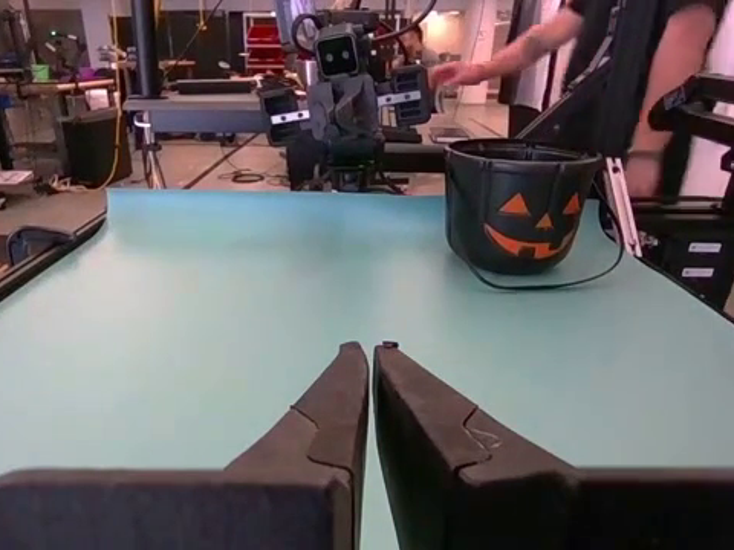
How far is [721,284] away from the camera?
32.28 inches

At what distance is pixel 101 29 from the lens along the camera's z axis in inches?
167.59

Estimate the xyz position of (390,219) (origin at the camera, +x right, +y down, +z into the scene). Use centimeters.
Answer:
(3.3, -8.3, 74.2)

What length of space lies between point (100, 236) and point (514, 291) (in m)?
0.542

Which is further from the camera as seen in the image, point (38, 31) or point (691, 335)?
point (38, 31)

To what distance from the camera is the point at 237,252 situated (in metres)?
0.610

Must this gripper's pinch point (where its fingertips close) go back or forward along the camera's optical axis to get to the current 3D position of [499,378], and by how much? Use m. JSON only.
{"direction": "forward", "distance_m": 0.284}

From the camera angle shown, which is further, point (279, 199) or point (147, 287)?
point (279, 199)

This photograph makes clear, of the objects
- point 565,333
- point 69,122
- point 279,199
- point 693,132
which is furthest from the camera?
point 69,122

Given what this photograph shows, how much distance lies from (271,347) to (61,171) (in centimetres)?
440.5

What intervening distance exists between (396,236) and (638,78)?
1.306 feet

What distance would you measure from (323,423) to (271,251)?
0.563 m

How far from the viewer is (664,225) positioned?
2.607 ft

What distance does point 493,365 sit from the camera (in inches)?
16.10

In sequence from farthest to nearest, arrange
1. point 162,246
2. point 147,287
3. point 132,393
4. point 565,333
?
1. point 162,246
2. point 147,287
3. point 565,333
4. point 132,393

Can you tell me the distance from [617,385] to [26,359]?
0.475 metres

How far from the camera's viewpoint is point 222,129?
40.74 inches

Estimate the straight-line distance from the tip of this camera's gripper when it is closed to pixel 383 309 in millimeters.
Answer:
379

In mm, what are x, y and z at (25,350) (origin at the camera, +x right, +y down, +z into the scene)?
(-295, 65, 401)

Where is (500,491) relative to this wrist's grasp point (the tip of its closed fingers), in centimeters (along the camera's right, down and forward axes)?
(1.2, 0.0, -6.3)

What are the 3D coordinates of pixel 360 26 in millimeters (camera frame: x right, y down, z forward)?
(-8, -267, 534)

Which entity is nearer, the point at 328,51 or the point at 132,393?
the point at 132,393

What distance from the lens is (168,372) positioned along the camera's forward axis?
382 millimetres

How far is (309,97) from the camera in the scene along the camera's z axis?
536 mm

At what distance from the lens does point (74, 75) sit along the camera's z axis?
3.957 metres

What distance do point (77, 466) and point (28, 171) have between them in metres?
4.403

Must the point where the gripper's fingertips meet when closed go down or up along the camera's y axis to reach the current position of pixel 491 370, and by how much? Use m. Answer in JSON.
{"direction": "down", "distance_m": 0.056}
